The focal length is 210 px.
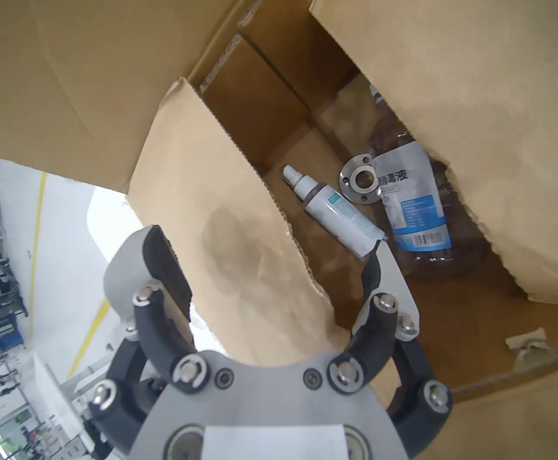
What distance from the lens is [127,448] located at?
0.059 metres

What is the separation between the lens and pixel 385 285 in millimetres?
87

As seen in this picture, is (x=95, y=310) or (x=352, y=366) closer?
(x=352, y=366)

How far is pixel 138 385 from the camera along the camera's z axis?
0.235 ft

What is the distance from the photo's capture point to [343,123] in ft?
0.783

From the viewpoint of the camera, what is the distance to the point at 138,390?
70mm

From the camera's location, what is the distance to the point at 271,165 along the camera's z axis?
28.8 centimetres

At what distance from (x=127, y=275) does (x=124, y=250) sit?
0.037 feet

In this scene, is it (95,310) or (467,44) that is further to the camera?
(95,310)

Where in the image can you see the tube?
[335, 214]

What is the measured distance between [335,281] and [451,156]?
0.199m

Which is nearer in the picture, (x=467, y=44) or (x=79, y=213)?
(x=467, y=44)

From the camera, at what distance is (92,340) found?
7.184 ft

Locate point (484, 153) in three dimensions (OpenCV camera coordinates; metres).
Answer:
(0.111, -0.041, 0.101)

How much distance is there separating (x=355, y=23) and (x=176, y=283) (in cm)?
17.8

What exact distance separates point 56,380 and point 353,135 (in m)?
2.025

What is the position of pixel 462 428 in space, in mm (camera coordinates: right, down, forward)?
(115, 118, 107)

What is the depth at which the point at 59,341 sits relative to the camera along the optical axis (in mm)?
2785
